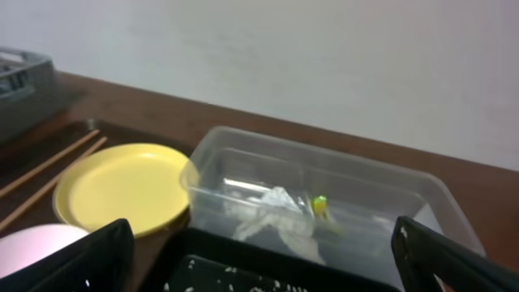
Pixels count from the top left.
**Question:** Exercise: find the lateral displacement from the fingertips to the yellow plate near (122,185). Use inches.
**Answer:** 8.0 in left

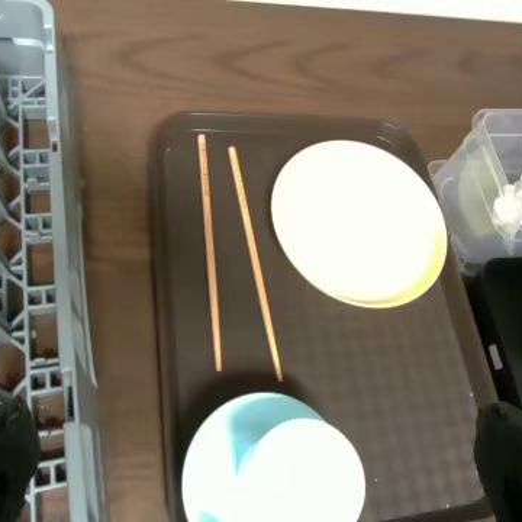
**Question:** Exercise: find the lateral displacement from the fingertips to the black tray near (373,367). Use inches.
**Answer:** 4.3 in right

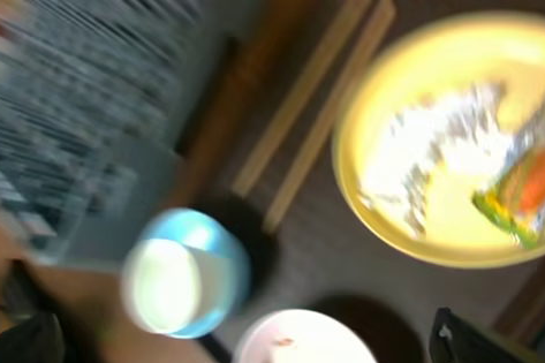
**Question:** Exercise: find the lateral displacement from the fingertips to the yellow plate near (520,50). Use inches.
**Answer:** 8.0 in right

